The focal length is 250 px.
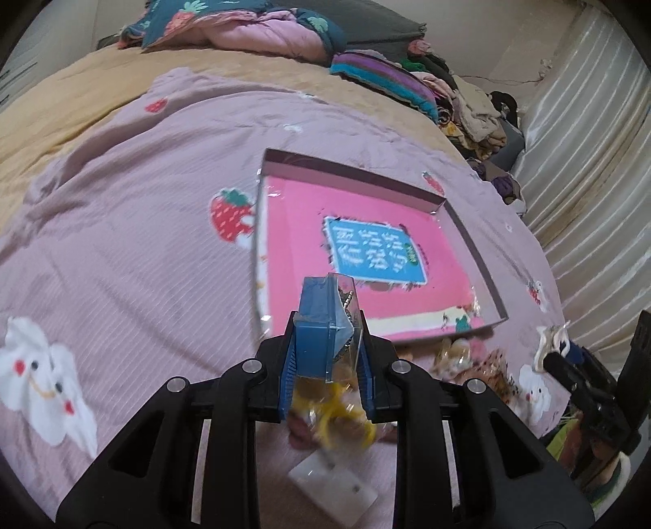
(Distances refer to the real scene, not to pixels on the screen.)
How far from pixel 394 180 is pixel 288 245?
197 millimetres

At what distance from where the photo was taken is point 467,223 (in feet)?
1.435

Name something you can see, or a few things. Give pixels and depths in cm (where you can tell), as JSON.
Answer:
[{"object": "pink bedspread", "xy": [122, 243], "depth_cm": 17.0}, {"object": "pink floor", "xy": [305, 237], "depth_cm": 25.7}, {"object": "white earring card", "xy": [333, 488]}, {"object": "blue card", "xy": [321, 325], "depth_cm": 9.2}, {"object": "bag", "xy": [337, 415], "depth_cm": 13.7}]

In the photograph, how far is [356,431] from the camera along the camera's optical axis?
0.432 feet

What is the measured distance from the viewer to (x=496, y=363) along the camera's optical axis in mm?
217

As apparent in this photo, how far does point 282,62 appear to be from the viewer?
2.677 feet

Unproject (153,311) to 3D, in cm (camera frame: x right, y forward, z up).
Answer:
(-12.7, 15.1, -3.8)

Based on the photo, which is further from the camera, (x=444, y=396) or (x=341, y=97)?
(x=341, y=97)

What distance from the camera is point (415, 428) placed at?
48 millimetres

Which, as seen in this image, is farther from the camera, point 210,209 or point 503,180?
point 503,180

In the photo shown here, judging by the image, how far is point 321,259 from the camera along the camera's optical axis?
246 mm

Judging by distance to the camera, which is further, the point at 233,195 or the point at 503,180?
the point at 503,180

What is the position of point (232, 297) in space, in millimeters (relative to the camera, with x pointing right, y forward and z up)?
(-74, 191, -30)

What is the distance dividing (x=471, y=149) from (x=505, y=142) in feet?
1.096

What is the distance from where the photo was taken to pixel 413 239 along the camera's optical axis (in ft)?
1.084

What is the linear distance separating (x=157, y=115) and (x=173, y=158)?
12.6 centimetres

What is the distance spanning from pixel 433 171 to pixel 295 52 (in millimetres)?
939

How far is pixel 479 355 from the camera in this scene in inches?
8.65
